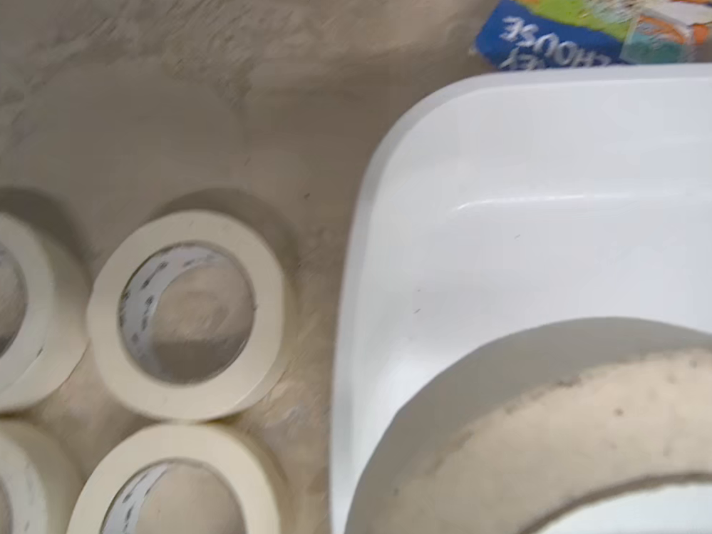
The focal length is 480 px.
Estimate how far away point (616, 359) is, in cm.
6.3
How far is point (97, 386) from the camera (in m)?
0.30
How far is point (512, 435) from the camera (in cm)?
6.3
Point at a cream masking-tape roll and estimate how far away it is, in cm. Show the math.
Location: (191, 240)
Edge pixels: (176, 420), (203, 211)
Span in pixels = √((203 - 176)² + (420 - 211)²) = 211 px
Physical span ≈ 11.4 cm
Depth = focal length × physical span / span in pixels = 480 × 11.4 / 211 = 25.9 cm
